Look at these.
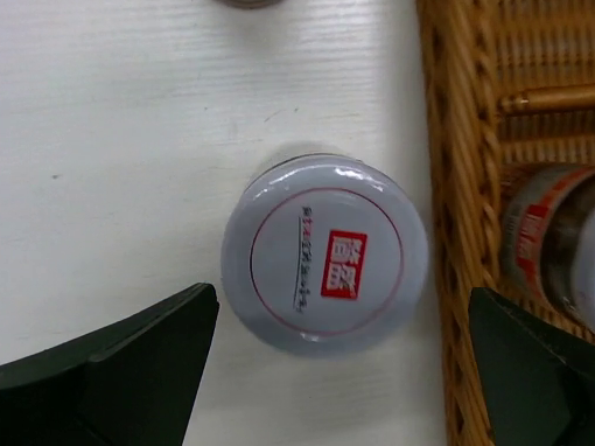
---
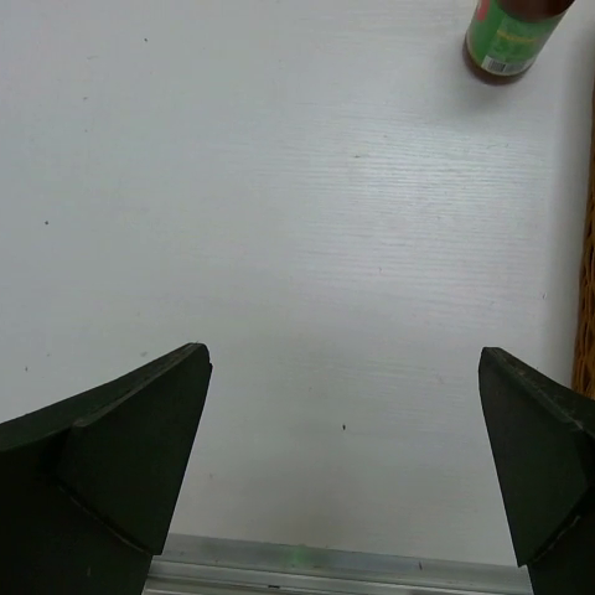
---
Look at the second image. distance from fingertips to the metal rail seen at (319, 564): 27.8 centimetres
